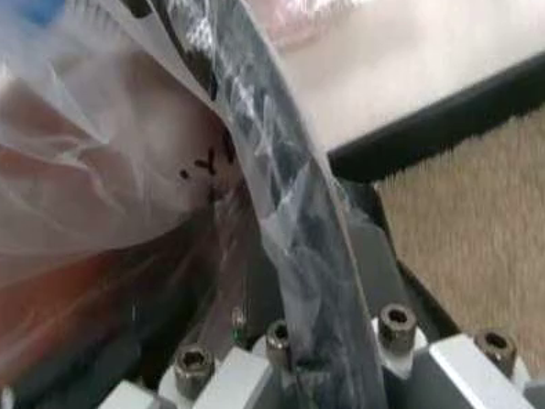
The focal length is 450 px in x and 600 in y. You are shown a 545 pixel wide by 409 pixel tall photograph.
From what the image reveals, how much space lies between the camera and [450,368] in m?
0.08

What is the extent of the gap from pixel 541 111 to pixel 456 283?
17.6cm

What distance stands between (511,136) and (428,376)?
1.472 feet

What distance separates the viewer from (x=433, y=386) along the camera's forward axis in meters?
0.08

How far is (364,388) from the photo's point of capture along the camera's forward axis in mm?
83

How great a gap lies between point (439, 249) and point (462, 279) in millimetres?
33

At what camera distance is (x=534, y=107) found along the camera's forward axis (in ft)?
1.53

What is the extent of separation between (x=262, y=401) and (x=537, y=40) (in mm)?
462

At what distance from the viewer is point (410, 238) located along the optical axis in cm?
45.4

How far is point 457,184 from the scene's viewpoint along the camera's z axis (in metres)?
0.46

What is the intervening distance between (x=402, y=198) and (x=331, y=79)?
123mm

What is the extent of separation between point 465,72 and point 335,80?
5.05 inches

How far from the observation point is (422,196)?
47.3 cm

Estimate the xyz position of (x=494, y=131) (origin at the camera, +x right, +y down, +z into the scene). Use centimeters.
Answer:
(23.2, -5.7, 47.7)

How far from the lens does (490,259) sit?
413 mm

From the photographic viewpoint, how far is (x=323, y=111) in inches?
18.15

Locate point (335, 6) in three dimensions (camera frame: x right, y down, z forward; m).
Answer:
(0.045, -0.106, 0.325)

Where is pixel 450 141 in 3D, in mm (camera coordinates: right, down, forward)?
(189, -50, 483)
